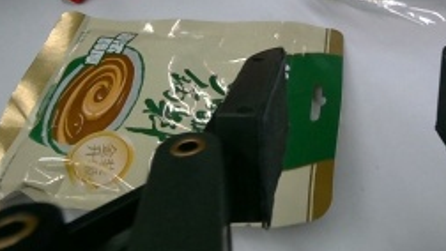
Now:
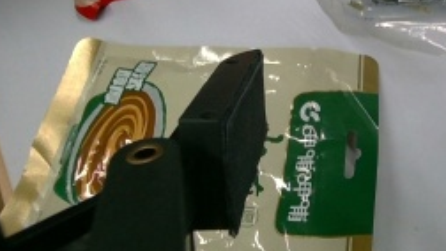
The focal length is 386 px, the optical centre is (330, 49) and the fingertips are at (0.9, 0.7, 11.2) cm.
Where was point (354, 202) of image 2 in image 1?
[319, 139]
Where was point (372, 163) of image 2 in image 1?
[336, 108]
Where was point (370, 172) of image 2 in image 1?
[333, 116]
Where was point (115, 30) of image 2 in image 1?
[99, 9]
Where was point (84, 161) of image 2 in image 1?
[60, 111]
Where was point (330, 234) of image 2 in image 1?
[296, 166]
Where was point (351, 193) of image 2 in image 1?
[316, 132]
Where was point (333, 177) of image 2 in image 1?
[301, 120]
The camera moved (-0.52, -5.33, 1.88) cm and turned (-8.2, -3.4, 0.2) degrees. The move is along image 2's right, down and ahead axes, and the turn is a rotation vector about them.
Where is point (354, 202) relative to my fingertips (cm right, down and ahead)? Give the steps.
Match in image 1: (319, 139)
Lens distortion: small
With the camera's turn undone = (319, 139) rotated by (8.2, 3.4, -0.2) degrees = (342, 82)
Shift in y = 82 - 202 = -120 px
Pixels from centre = 82 - 49 = 33 px
Depth = (focal length * move down - pixels from centre * move ahead) / shift = (386 * (-5.33) - 33 * 1.88) / (-120) = (-2057.38 - 62.04) / (-120) = -2119.42 / (-120) = 17.7 cm
Right of the camera = (x - centre x) * depth / focal length = (354 - 330) * 17.7 / 386 = 1.1 cm
Down from the camera = (y - centre y) * depth / focal length = (202 - 49) * 17.7 / 386 = 7.0 cm
From the fingertips = (right, down, depth) - fingertips = (1.1, 7.0, 17.7) - (0.9, 0.7, 11.2) = (0.2, 6.3, 6.5) cm
Would closing now pinch that exact spot? no
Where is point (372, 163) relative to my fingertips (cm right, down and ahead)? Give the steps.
Match in image 1: (336, 108)
Lens distortion: small
With the camera's turn undone = (336, 108) rotated by (8.2, 3.4, -0.2) degrees = (359, 52)
Shift in y = 52 - 163 = -111 px
Pixels from centre = 52 - 49 = 3 px
Depth = (focal length * move down - pixels from centre * move ahead) / shift = (386 * (-5.33) - 3 * 1.88) / (-111) = (-2057.38 - 5.64) / (-111) = -2063.02 / (-111) = 18.6 cm
Right of the camera = (x - centre x) * depth / focal length = (372 - 330) * 18.6 / 386 = 2.0 cm
Down from the camera = (y - centre y) * depth / focal length = (163 - 49) * 18.6 / 386 = 5.5 cm
From the fingertips = (right, down, depth) - fingertips = (2.0, 5.5, 18.6) - (0.9, 0.7, 11.2) = (1.1, 4.8, 7.4) cm
Would closing now pinch that exact spot? no
